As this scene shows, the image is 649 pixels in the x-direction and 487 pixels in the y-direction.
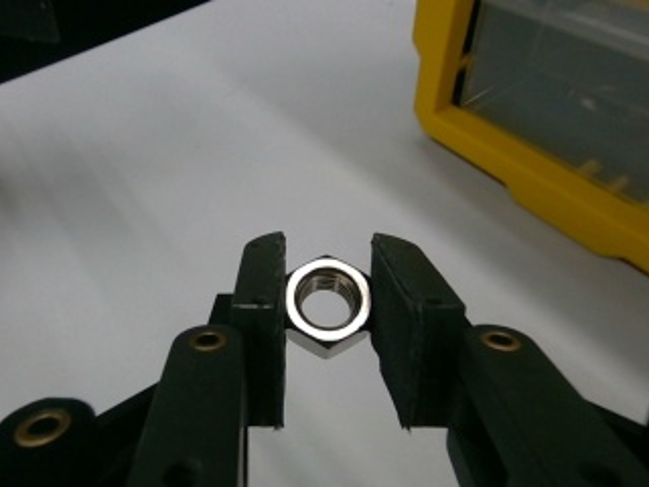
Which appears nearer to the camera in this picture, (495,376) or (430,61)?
(495,376)

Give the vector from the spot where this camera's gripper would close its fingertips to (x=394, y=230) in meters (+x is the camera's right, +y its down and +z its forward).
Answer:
(0.037, -0.013, 0.126)

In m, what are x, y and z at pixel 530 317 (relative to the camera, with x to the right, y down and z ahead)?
(0.092, 0.033, 0.204)

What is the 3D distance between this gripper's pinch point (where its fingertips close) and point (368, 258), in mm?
117

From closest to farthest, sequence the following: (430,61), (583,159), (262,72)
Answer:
(583,159) → (430,61) → (262,72)

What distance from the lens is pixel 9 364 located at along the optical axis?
0.644ft

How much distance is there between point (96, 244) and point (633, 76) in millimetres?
266

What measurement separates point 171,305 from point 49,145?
17.4 centimetres

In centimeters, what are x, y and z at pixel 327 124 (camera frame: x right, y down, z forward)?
(0.2, -7.9, 29.6)

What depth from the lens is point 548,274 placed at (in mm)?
218

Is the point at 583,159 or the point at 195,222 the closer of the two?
the point at 583,159

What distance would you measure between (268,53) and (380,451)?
30.5 centimetres

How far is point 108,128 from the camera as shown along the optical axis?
304mm

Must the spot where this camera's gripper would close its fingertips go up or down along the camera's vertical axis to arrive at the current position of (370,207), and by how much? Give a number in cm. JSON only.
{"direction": "up", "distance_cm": 2.6}

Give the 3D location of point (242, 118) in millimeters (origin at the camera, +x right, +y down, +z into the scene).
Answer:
(-58, -87, 304)

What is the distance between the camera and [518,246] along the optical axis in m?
0.229

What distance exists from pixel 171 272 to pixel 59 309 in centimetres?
5.8

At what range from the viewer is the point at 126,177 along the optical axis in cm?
27.2

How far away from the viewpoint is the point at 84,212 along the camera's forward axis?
0.255 meters

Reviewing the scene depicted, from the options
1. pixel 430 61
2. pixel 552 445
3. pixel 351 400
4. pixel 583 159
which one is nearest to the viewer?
pixel 552 445

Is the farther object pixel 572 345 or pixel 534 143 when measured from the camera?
pixel 534 143

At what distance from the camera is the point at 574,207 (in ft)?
0.717

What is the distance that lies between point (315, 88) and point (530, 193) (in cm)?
16.8

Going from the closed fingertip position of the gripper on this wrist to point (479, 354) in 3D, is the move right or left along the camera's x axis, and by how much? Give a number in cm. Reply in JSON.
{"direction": "right", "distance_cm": 2.3}

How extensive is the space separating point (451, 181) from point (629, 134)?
0.085 meters

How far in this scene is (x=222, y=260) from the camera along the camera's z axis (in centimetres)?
23.0

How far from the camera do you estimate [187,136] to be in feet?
0.966
